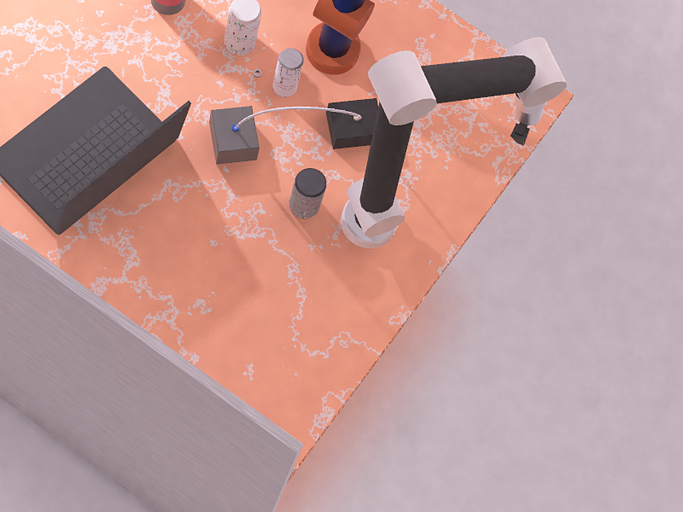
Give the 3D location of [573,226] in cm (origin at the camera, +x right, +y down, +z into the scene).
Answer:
(59.4, -7.6, 465.2)

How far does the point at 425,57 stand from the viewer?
13.122ft

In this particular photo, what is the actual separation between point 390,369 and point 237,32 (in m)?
1.019

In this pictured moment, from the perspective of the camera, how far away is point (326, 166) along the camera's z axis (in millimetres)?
3870

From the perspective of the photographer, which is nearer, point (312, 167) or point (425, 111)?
point (425, 111)

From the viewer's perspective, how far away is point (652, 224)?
4685 mm

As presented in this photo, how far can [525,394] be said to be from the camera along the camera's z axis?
4.467 meters

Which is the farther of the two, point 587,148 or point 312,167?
point 587,148

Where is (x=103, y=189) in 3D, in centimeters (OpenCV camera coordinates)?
(-48.4, -13.5, 369.1)

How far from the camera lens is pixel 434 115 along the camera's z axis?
395.0 centimetres

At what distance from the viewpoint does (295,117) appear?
3.903m

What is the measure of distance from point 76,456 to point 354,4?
129.3 cm

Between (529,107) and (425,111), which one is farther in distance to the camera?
(529,107)

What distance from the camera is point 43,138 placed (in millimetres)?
3792

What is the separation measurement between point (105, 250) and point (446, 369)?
1.081 m

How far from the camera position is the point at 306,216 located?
12.476 feet

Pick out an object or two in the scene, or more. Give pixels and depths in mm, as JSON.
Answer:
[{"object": "jar", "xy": [242, 26], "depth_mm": 3816}, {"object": "laptop", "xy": [84, 148], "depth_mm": 3796}]

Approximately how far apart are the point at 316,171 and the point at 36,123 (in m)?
0.602
